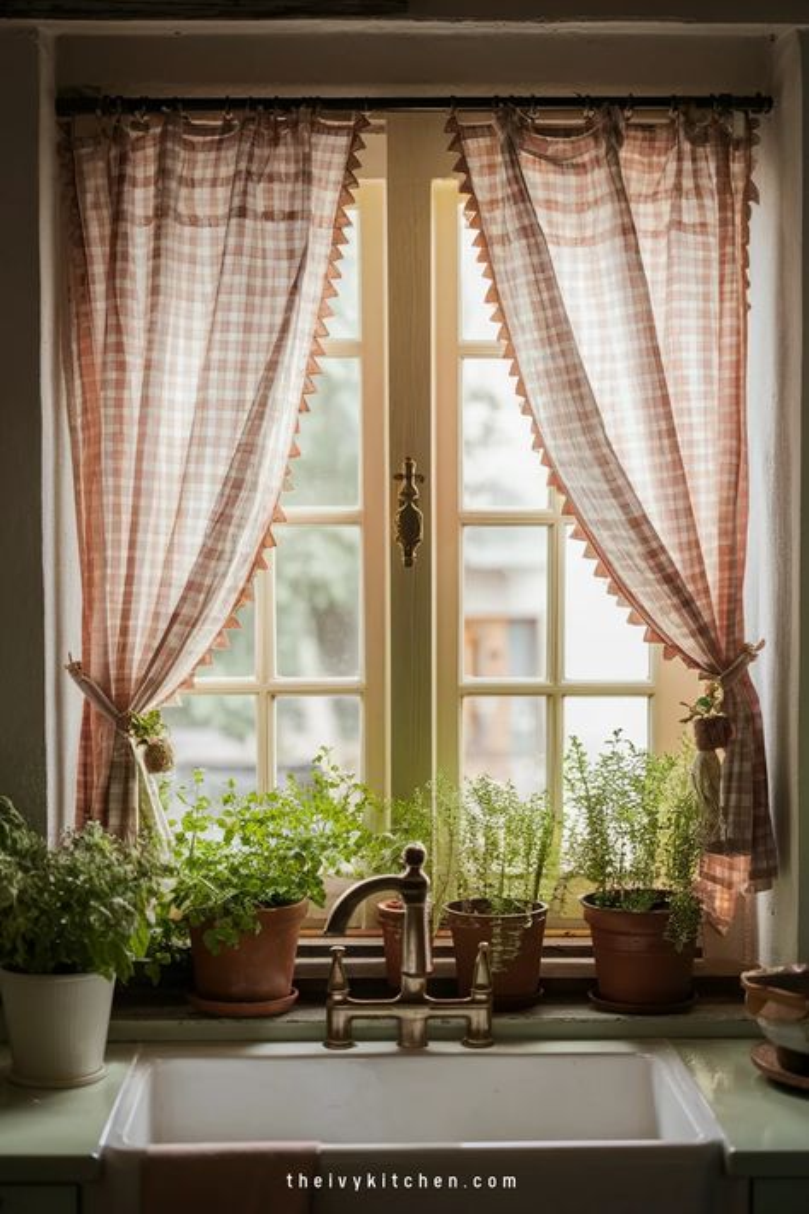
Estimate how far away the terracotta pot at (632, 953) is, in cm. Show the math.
Edges: (638, 910), (638, 1013)
Actual size ≈ 18.5 cm
Size in the image = 1013 − 910 = 103 px
Focal length ≈ 1430 px
Depth = focal length × actual size ÷ size in the image = 1430 × 18.5 ÷ 103 = 256.8 cm
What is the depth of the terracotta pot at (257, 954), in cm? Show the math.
Edges: (190, 954), (296, 954)
Actual size ≈ 19.0 cm
Size in the image = 296 − 190 = 106 px
Depth = focal length × actual size ÷ size in the image = 1430 × 19.0 ÷ 106 = 256.3 cm
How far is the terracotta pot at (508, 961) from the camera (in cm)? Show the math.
Edges: (497, 912), (497, 1009)
Actual size ≈ 17.5 cm
Size in the image = 1009 − 912 = 97 px
Depth = focal length × actual size ÷ size in the image = 1430 × 17.5 ÷ 97 = 258.0 cm
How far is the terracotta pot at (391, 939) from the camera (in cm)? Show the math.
Edges: (393, 897), (393, 991)
Actual size ≈ 17.3 cm
Size in the image = 991 − 897 = 94 px
Depth = focal length × actual size ÷ size in the image = 1430 × 17.3 ÷ 94 = 263.2 cm
